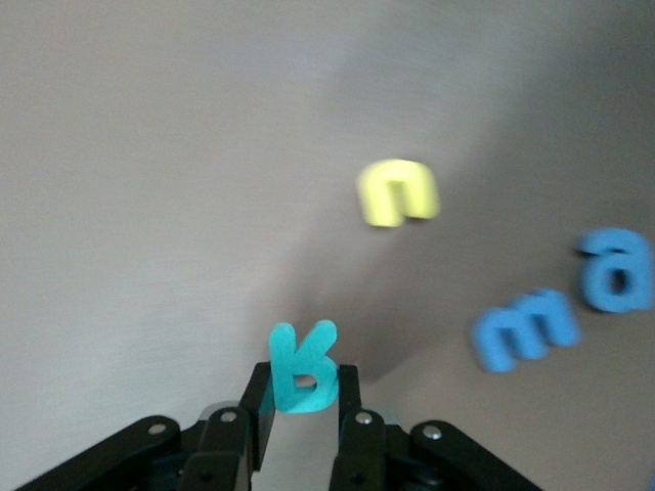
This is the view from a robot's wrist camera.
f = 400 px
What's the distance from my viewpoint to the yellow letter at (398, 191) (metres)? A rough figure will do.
0.16 m
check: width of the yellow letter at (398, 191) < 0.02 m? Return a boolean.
false
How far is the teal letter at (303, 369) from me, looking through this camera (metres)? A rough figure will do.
0.14 m
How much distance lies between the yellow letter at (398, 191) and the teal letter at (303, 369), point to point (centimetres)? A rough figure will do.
8 cm
